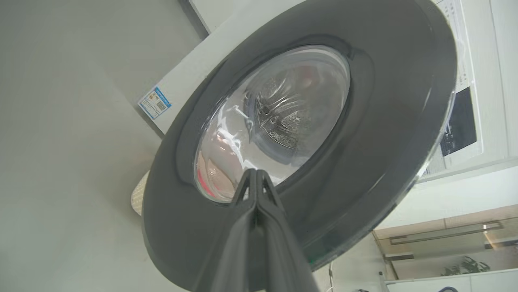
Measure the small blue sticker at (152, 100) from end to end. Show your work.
Real size ≈ 6.8 cm
Opposite edges: (147, 93), (162, 112)
Apparent size = sqrt((162 - 147)^2 + (112 - 93)^2) = 24 px
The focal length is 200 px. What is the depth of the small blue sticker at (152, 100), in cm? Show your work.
Distance from the camera = focal length * real size / apparent size = 200 * 6.8 / 24 = 56.7 cm
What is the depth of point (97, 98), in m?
0.503
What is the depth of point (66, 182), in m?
0.402
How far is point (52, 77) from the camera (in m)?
0.423
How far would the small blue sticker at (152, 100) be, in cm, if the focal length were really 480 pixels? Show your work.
Distance from the camera = focal length * real size / apparent size = 480 * 6.8 / 24 = 136.0 cm
